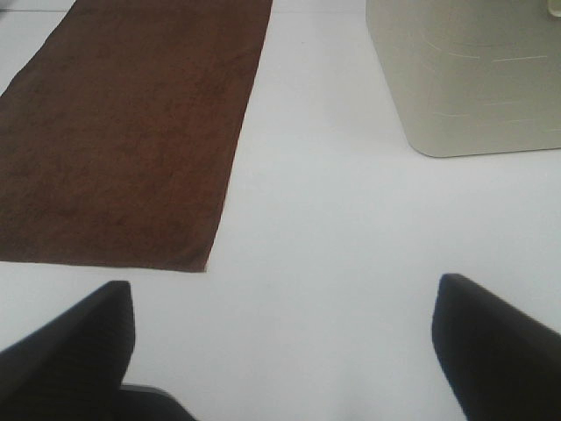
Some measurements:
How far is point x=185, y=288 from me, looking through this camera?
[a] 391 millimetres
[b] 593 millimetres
a
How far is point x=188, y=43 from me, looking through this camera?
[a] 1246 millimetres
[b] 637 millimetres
b
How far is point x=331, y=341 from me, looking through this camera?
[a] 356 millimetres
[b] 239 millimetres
a
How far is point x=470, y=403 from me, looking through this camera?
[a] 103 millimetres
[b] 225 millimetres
a
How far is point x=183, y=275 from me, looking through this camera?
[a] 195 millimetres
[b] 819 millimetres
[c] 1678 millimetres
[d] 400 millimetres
d
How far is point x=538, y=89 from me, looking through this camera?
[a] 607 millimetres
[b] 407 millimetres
b
